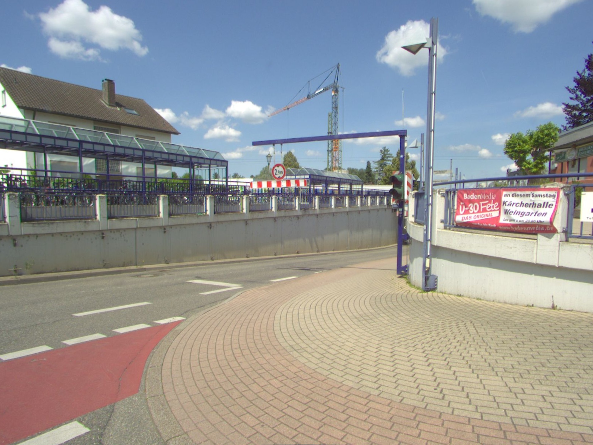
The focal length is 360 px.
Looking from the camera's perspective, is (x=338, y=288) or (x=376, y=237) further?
(x=376, y=237)

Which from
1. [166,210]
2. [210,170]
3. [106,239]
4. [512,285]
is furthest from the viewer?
[210,170]

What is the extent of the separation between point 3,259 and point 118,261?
11.3 feet

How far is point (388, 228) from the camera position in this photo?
40.1 m

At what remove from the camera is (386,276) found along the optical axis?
12268 mm

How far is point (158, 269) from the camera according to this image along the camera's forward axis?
14.1 metres

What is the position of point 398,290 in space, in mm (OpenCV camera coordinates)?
(2514, 1593, 8846)

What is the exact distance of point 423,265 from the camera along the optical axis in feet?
28.2

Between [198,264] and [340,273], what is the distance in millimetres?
6435

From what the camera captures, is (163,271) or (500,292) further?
(163,271)

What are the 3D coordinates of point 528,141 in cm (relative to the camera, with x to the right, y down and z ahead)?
(1571, -530, 2452)

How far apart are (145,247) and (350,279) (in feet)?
26.5

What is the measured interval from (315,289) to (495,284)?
4.12 m

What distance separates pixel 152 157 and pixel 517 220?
15666 mm

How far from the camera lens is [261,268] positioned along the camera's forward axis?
15544 millimetres

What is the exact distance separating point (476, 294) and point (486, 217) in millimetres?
1373

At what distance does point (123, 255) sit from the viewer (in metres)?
13.4

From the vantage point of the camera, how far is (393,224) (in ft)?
137

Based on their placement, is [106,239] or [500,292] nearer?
[500,292]

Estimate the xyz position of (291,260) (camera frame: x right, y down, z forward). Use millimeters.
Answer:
(-245, 2031, 20085)

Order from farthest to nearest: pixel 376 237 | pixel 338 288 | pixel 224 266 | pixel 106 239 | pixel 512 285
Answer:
pixel 376 237 > pixel 224 266 > pixel 106 239 > pixel 338 288 > pixel 512 285

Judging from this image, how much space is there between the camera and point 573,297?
17.0 feet

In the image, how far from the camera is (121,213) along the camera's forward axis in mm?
13544
